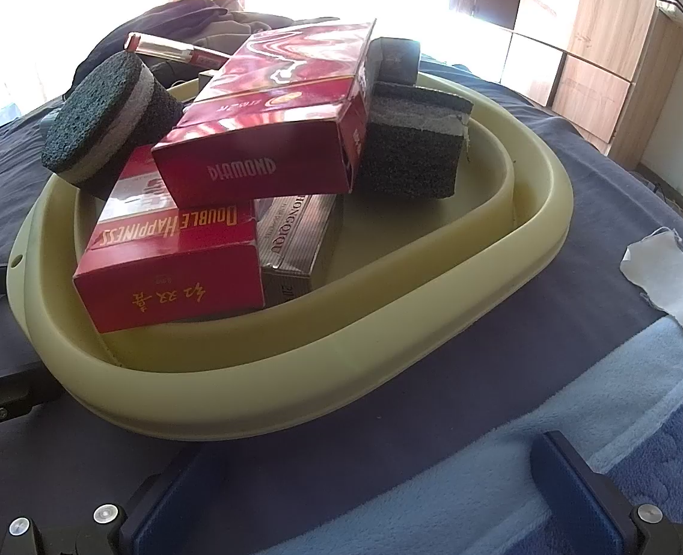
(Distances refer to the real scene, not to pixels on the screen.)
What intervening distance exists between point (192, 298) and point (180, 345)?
0.015m

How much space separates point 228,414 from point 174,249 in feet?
0.136

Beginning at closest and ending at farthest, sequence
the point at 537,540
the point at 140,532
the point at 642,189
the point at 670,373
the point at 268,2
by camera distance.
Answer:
the point at 140,532 → the point at 537,540 → the point at 670,373 → the point at 642,189 → the point at 268,2

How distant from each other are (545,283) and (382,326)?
0.358ft

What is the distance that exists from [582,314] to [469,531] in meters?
0.109

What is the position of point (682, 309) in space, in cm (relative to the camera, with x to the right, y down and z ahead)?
(17.9, 1.1, 13.4)

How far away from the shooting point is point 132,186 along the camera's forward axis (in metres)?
0.106

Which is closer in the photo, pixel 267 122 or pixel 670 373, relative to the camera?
pixel 267 122

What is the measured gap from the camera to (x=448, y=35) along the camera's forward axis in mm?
1233

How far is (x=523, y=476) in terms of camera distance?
0.091 meters

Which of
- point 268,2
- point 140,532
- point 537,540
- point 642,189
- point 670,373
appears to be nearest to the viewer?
point 140,532

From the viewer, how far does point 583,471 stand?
7.2cm

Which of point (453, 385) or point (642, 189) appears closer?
point (453, 385)

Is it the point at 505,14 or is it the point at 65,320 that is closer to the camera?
the point at 65,320

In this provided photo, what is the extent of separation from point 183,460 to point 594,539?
0.108 meters

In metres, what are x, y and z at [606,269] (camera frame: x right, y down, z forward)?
(0.139, -0.008, 0.160)

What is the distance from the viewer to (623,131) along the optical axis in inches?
39.03

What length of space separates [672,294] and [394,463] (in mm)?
175

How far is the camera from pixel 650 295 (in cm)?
14.7

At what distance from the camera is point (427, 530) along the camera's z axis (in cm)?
8.4

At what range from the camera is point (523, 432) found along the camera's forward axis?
0.102 m

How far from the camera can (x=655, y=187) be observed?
3.861 feet

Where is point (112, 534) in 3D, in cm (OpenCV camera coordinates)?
(-5.2, 5.4, 5.5)
